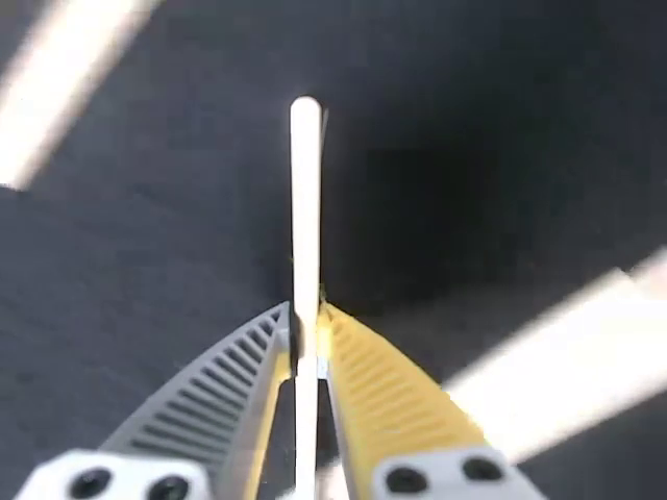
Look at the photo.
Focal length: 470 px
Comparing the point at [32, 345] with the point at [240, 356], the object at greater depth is the point at [32, 345].
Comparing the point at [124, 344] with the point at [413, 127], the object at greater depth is the point at [124, 344].
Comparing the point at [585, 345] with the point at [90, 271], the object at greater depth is the point at [585, 345].
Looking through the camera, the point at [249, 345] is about 10.9 cm away.
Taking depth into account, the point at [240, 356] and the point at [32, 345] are 6.5 cm apart.
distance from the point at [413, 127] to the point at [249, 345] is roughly 6.1 cm
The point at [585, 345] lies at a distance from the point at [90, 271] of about 14.2 cm.
